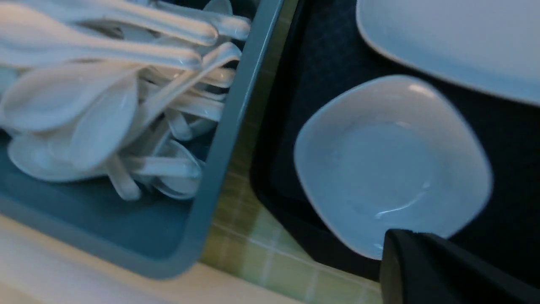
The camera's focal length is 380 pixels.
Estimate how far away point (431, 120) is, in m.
0.286
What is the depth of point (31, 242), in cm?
37.7
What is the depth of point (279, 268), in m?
0.328
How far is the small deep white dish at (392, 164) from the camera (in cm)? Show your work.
Physical span ≈ 12.3 cm
Opposite edges: (317, 212), (466, 122)
Span in pixels = √((466 - 317)² + (212 - 122)²) = 174 px
Depth = focal length · physical span / span in pixels = 380 · 12.3 / 174 = 26.9 cm
